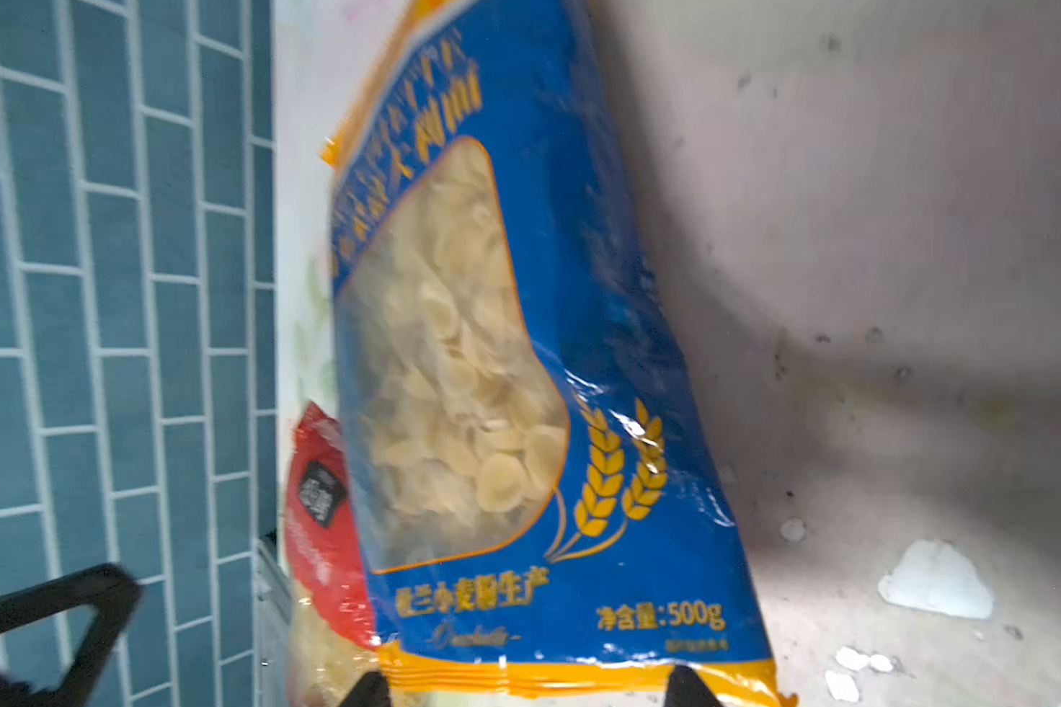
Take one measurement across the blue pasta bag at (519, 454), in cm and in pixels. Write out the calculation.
Physical span ≈ 22.8 cm
Edges: (394, 35), (590, 691)
Span in the image = √((590 - 394)² + (691 - 35)²) = 685 px
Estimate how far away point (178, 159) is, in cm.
42.7
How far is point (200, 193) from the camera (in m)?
0.44
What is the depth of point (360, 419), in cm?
21.9
